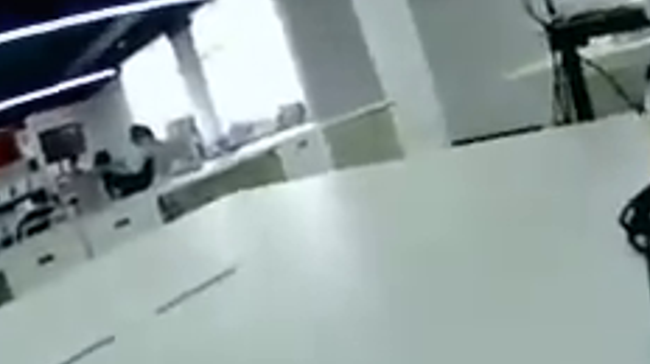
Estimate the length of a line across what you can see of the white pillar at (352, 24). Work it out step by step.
Actual size ~ 104.6 cm
Edges: (292, 44), (409, 6)
Size in the image = sqrt((409 - 292)**2 + (44 - 6)**2) = 123 px
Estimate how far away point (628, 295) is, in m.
0.297
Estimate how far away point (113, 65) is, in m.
6.283
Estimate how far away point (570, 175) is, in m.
0.579
